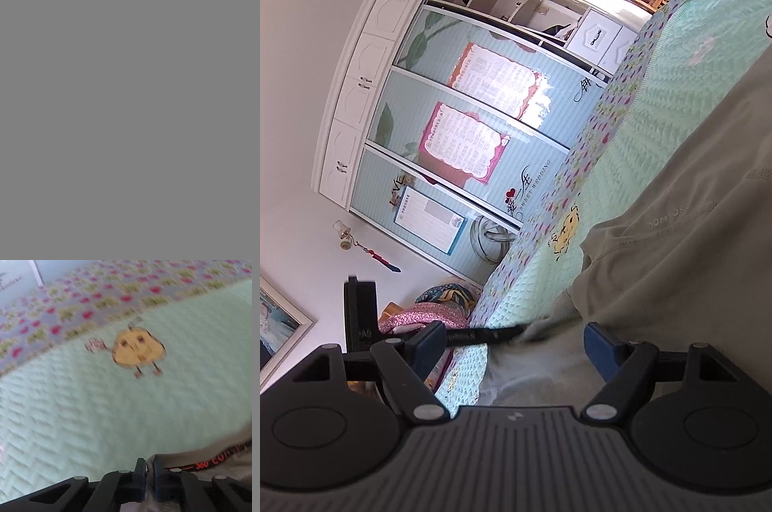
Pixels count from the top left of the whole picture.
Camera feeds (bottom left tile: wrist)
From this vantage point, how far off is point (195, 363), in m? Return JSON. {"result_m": 0.247}
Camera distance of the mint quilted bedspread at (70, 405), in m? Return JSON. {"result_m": 0.247}
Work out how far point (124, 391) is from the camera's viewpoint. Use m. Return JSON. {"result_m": 0.242}
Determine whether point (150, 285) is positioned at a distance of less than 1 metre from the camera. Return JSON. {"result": true}
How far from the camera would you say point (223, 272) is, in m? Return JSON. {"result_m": 0.473}
